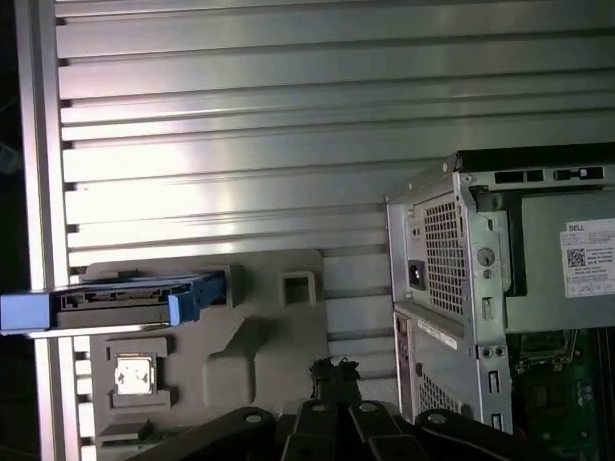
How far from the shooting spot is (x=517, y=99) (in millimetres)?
388

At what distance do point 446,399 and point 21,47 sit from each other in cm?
47.2

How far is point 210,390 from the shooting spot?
224 millimetres

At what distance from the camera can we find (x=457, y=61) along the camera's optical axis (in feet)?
1.273

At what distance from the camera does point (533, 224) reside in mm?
220

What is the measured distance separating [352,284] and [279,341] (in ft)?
0.283

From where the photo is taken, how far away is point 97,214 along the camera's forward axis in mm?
370

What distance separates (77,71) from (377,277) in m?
0.347

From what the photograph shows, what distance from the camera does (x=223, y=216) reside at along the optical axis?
1.227ft

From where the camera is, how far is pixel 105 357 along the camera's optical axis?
0.347 meters

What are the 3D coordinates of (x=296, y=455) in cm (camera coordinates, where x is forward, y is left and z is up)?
(8.5, 0.2, -4.9)

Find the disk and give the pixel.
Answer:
[116, 298]

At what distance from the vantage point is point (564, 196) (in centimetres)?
22.1

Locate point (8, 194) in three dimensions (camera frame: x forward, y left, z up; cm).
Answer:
(115.3, 88.3, 10.6)

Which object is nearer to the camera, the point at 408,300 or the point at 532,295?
the point at 532,295

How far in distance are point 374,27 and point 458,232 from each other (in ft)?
0.862

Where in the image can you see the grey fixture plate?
(256, 343)

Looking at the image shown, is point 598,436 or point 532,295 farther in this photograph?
point 598,436

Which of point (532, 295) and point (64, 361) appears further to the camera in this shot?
point (64, 361)
